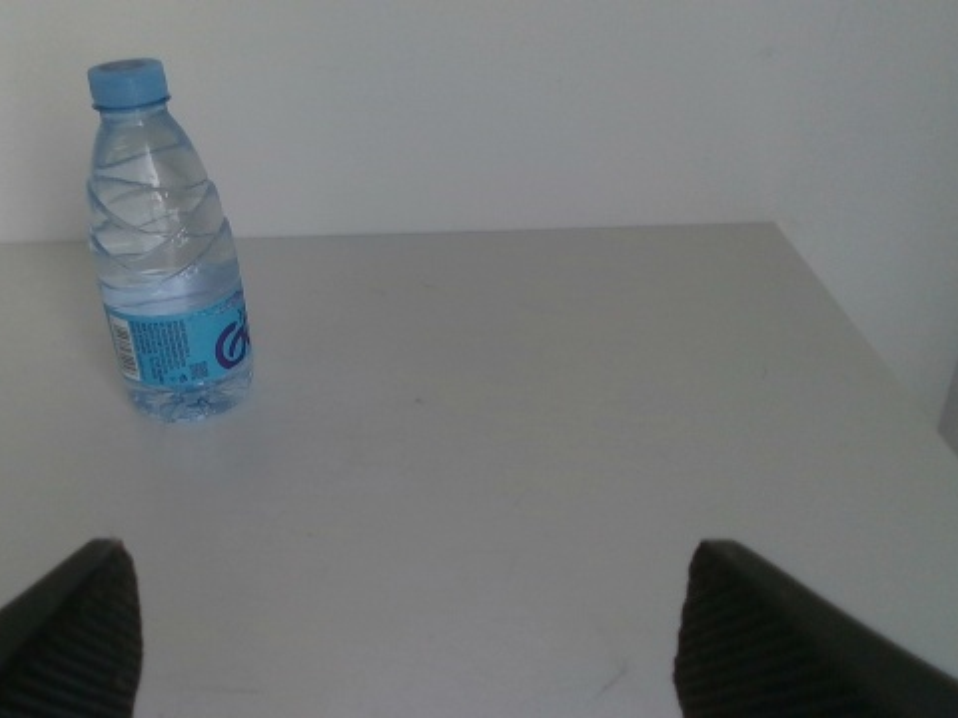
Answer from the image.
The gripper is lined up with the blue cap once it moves 102 millimeters to the left and 53 millimeters up.
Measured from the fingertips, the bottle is 291 millimeters away.
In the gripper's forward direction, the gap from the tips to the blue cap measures 277 millimeters.
